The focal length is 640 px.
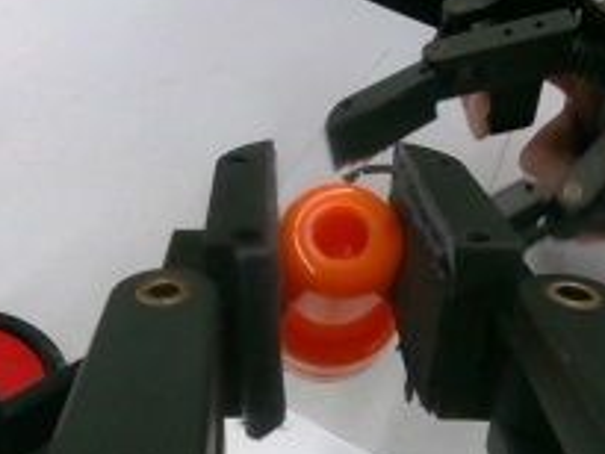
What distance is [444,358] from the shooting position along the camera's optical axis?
85 millimetres

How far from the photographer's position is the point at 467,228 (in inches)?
3.33

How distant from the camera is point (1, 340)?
194 millimetres

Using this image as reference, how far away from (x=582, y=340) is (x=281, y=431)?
0.156 meters

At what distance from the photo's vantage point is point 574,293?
0.078m

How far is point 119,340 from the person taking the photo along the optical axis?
2.62 inches

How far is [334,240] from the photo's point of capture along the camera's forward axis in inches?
4.09

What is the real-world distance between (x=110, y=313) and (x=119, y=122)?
0.254 metres

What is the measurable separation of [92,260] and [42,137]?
79 millimetres

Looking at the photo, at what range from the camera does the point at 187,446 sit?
0.053 meters

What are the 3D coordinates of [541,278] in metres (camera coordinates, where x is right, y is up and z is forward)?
(0.030, -0.006, 0.080)

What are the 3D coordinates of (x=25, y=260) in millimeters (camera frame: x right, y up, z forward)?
(-103, -13, 234)

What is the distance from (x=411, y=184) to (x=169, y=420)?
0.193 feet

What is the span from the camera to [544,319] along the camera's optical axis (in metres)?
0.072

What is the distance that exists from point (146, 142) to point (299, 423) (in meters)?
0.156

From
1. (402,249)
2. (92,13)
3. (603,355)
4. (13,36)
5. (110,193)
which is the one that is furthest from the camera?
(92,13)

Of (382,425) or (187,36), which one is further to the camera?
(187,36)

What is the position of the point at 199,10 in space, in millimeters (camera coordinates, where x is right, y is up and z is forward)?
(-66, 137, 411)

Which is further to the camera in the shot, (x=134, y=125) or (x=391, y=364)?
(x=134, y=125)

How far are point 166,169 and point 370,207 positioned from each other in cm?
20.4

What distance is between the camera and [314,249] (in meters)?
0.100

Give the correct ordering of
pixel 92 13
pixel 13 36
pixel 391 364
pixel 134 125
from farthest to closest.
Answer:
1. pixel 92 13
2. pixel 13 36
3. pixel 134 125
4. pixel 391 364
